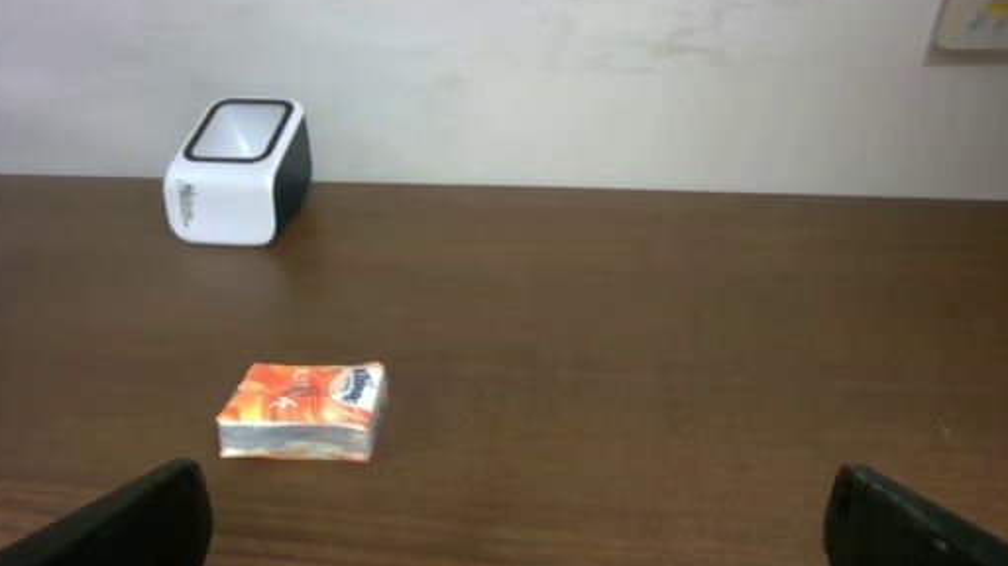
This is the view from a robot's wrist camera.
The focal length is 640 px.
Prompt: If the items were listed from top to bottom as they appear in the image, would the scanner come before the orange packet at <301, 409>?
Response: Yes.

Prompt: If you pan a magnifier downward starting at the photo's top edge, which of the orange packet at <301, 409> or the scanner does it pass over first?
Response: The scanner.

